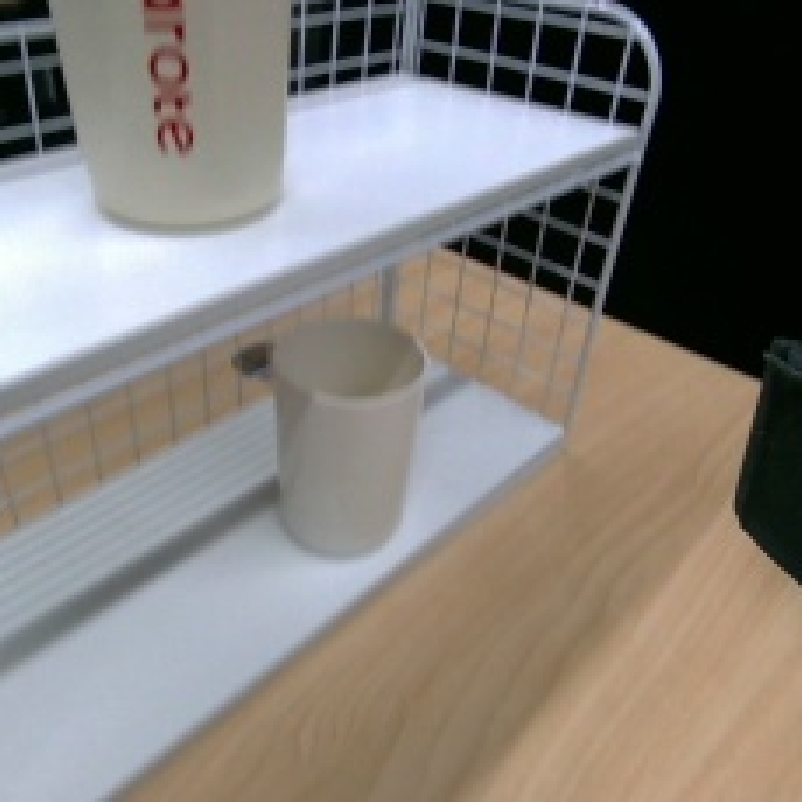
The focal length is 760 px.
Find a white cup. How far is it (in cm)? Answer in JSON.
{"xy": [169, 26], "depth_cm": 21.5}
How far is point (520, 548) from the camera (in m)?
0.41
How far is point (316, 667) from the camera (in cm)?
35.0
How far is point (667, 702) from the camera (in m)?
0.34
